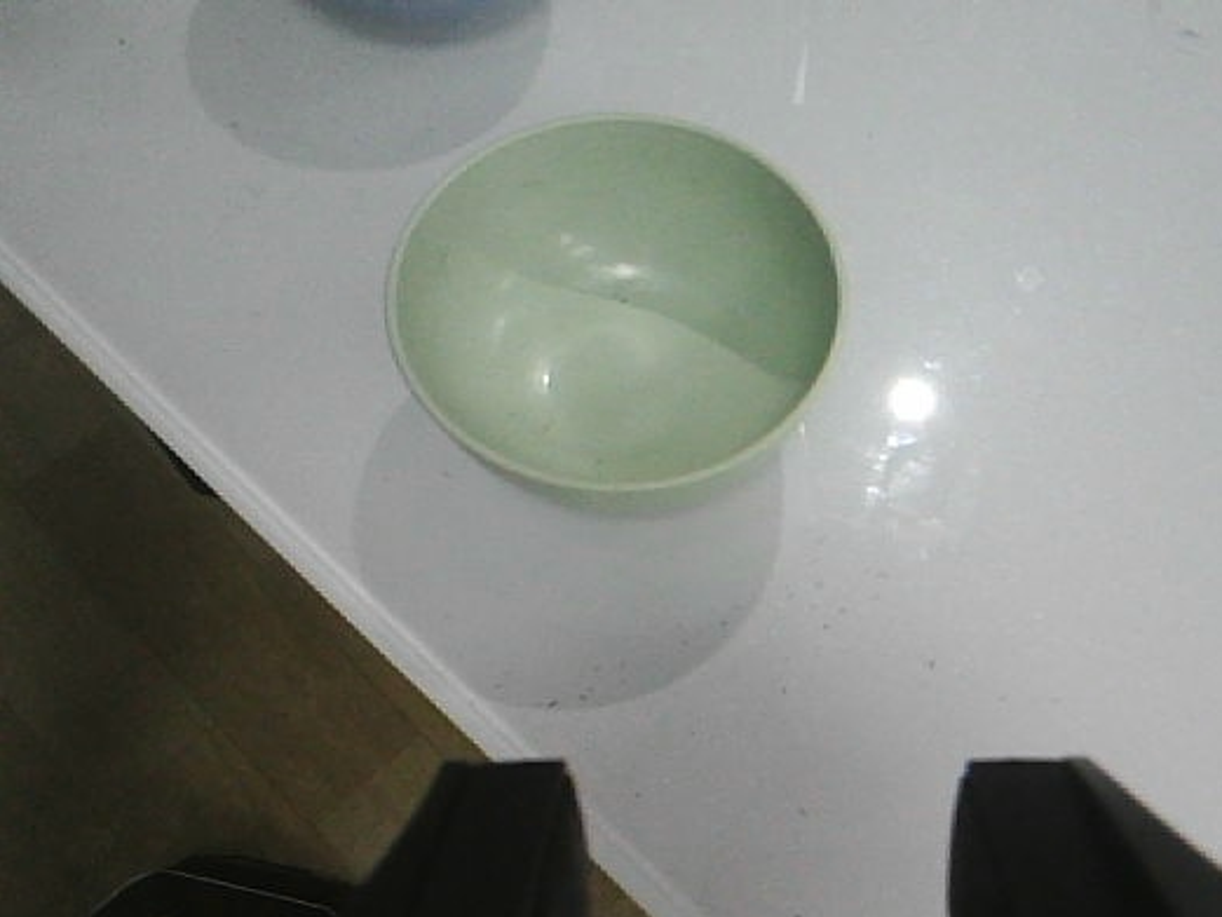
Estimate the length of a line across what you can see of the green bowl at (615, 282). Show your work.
Actual span ≈ 12.9 cm
Edges: (390, 304), (838, 304)
Span in pixels = 838 - 390 = 448 px
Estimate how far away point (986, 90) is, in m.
0.458
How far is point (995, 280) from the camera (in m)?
0.420
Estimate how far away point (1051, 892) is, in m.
0.090
